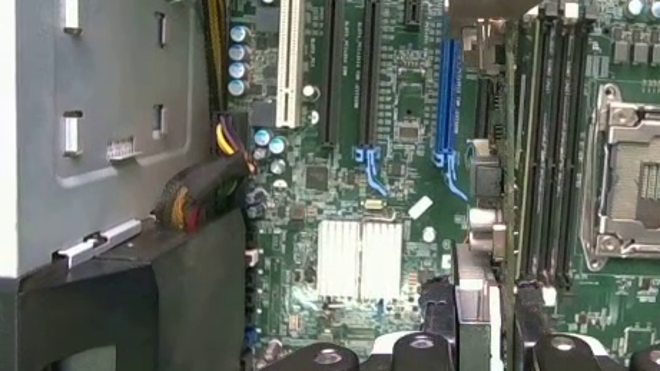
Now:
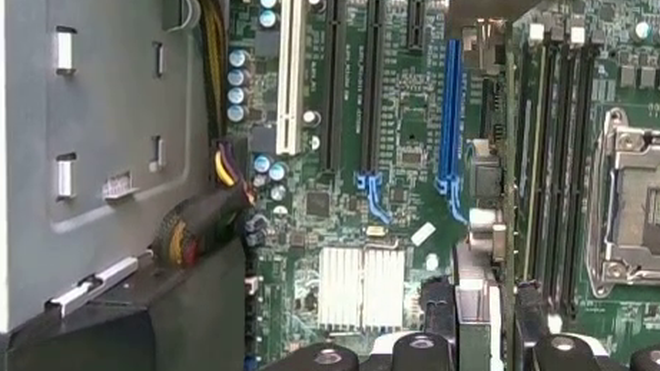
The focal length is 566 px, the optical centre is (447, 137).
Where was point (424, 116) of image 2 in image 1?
[421, 92]
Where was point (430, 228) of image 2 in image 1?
[427, 202]
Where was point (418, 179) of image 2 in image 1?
[416, 154]
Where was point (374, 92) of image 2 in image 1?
[372, 68]
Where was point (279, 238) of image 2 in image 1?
[279, 211]
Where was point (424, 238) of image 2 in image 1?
[421, 212]
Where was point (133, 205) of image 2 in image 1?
[137, 168]
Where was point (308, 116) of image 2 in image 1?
[307, 91]
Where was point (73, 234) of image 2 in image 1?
[79, 190]
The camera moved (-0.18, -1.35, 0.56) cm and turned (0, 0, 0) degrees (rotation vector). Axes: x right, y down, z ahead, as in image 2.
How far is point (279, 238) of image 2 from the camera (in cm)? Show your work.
In image 1: (279, 211)
Lens distortion: small
With the camera's turn undone = (279, 211) rotated by (0, 0, 0) degrees = (279, 211)
Shift in y = 211 - 238 = -27 px
Pixels from centre = 211 - 137 = 74 px
Depth = (focal length * move down - pixels from centre * move ahead) / shift = (566 * (-1.35) - 74 * 0.56) / (-27) = (-764.1 - 41.44) / (-27) = -805.54 / (-27) = 29.8 cm
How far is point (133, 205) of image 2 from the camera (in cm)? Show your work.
In image 1: (137, 168)
Lens distortion: small
With the camera's turn undone = (137, 168) rotated by (0, 0, 0) degrees = (137, 168)
Shift in y = 168 - 205 = -37 px
Pixels from centre = 168 - 137 = 31 px
Depth = (focal length * move down - pixels from centre * move ahead) / shift = (566 * (-1.35) - 31 * 0.56) / (-37) = (-764.1 - 17.36) / (-37) = -781.46 / (-37) = 21.1 cm
